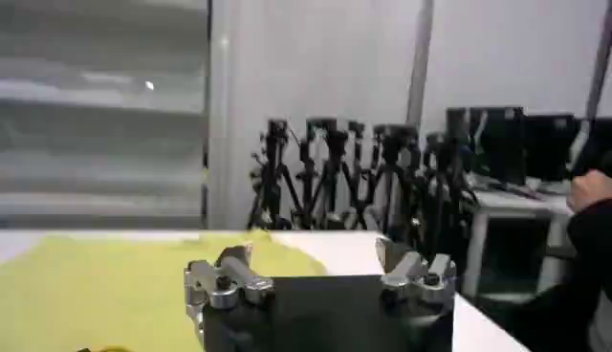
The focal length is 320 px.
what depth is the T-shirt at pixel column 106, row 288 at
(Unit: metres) Maybe 0.439 m.
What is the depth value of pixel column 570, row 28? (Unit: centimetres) About 204.2 cm from the camera.
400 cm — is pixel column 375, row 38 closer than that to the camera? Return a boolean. true
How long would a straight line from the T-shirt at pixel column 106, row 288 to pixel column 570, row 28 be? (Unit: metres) Just about 2.795 m.
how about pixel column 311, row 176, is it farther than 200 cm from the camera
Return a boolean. false
